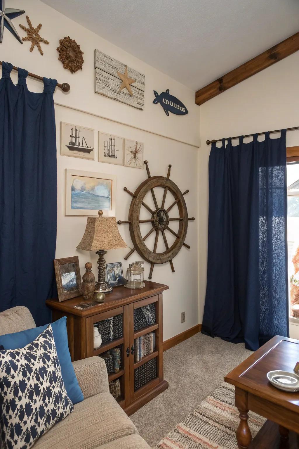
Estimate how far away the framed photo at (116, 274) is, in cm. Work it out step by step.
Edge pixels: (113, 262), (118, 286)
Real size ≈ 20.1 cm
Apparent size = sqrt((118 - 113)^2 + (286 - 262)^2) = 25 px
Focal length ≈ 290 px
Depth = focal length * real size / apparent size = 290 * 20.1 / 25 = 233.2 cm
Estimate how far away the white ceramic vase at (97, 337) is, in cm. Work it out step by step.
Edge pixels: (96, 326), (96, 349)
Real size ≈ 14.5 cm
Apparent size = 349 - 326 = 23 px
Depth = focal length * real size / apparent size = 290 * 14.5 / 23 = 182.8 cm
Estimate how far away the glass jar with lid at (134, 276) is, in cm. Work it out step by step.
Edge pixels: (136, 261), (136, 289)
Real size ≈ 22.8 cm
Apparent size = 289 - 261 = 28 px
Depth = focal length * real size / apparent size = 290 * 22.8 / 28 = 236.1 cm
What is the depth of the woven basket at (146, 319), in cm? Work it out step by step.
Edge pixels: (154, 303), (134, 331)
Real size ≈ 26.8 cm
Apparent size = sqrt((154 - 134)^2 + (331 - 303)^2) = 34 px
Depth = focal length * real size / apparent size = 290 * 26.8 / 34 = 228.6 cm
